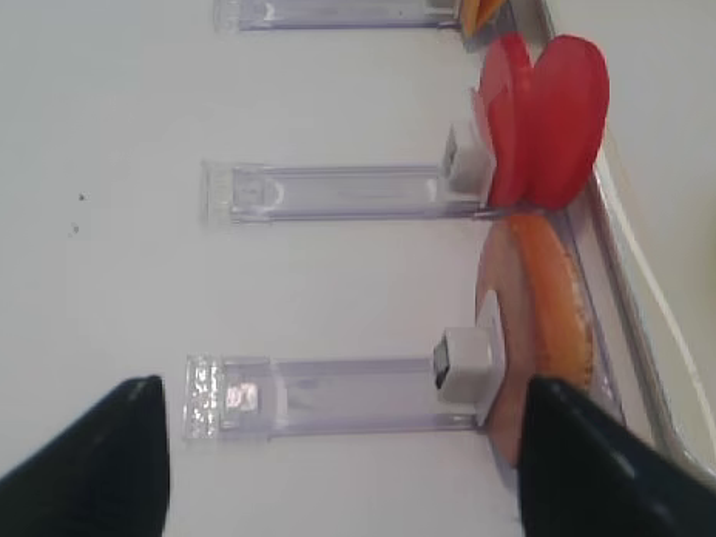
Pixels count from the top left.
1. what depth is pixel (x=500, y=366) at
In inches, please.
11.2 in
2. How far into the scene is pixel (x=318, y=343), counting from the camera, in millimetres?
346 mm
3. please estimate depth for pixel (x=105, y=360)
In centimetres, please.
33.6 cm
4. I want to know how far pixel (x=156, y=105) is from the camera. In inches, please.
16.6 in
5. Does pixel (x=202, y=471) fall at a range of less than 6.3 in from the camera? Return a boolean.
false
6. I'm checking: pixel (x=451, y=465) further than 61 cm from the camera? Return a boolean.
false
